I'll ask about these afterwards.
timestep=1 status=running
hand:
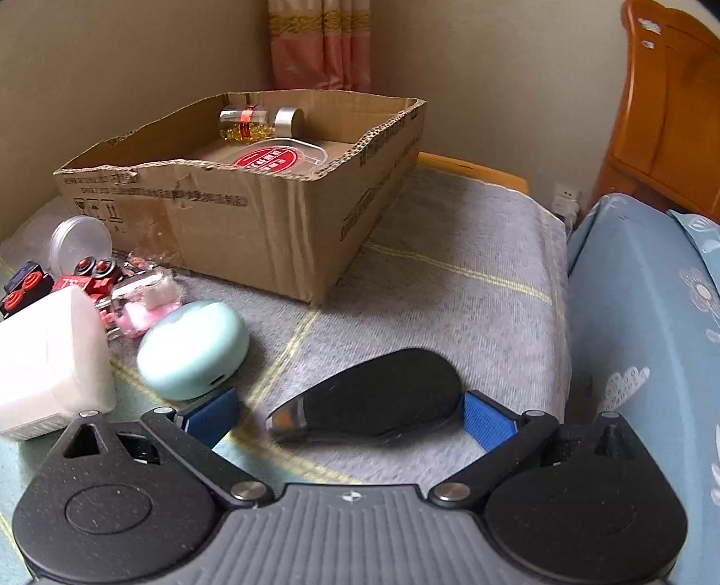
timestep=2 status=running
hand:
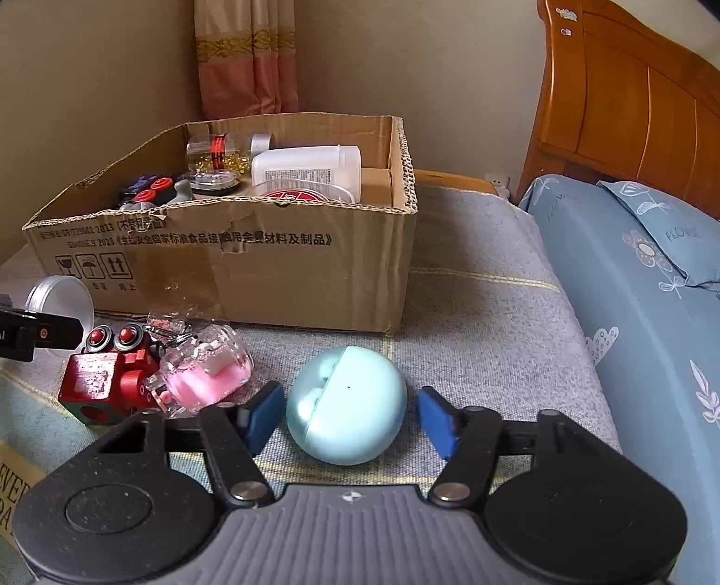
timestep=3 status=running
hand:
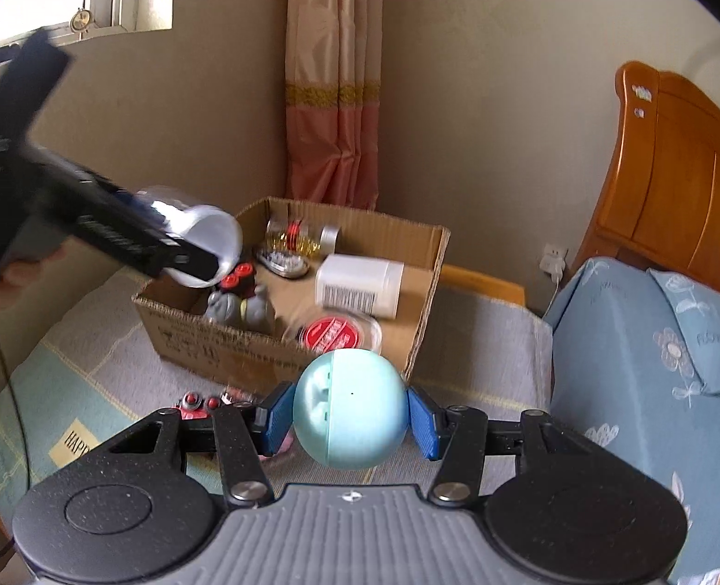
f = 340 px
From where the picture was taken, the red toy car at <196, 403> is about 24.2 cm away.
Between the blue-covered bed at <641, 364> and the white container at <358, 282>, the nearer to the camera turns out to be the white container.
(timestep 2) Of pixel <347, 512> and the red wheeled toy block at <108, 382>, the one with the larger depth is the red wheeled toy block at <108, 382>.
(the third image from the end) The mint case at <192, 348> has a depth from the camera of 14.0 cm.
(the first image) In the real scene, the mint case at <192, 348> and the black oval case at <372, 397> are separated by 8.3 cm, point to point.
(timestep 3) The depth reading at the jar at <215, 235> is 20.1 cm.
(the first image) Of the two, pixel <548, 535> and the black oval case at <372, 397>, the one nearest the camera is pixel <548, 535>.
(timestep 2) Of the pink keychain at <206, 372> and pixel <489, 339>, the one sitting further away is pixel <489, 339>.
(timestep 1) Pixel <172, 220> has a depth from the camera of 17.5 cm.
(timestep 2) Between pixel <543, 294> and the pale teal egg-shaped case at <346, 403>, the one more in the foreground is the pale teal egg-shaped case at <346, 403>.
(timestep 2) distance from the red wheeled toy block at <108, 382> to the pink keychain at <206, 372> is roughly 5.0 cm
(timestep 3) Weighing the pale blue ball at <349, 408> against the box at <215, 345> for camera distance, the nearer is the pale blue ball.
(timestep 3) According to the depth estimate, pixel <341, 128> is 76.6 cm from the camera.
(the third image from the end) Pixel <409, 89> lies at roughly 90.6 cm from the camera.
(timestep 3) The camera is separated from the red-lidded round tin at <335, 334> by 27.7 cm.
